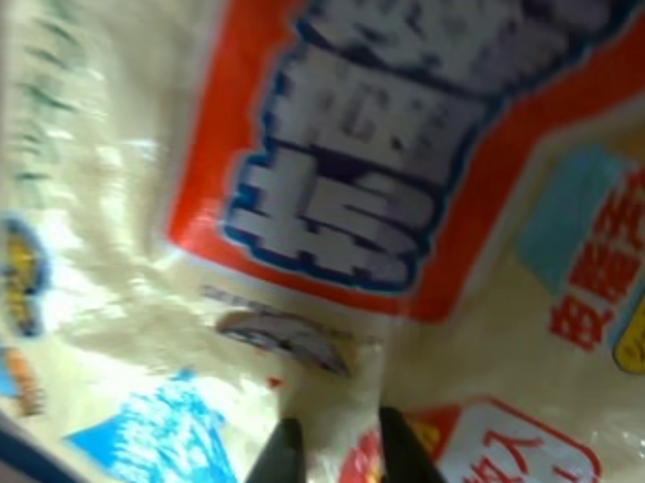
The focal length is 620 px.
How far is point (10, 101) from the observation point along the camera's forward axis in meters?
0.105

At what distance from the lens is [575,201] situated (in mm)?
94

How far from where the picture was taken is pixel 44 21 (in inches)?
3.79

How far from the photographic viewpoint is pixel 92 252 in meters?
0.104

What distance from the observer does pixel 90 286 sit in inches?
4.20

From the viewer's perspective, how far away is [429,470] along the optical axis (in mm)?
73

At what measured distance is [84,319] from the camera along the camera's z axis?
10.9 cm

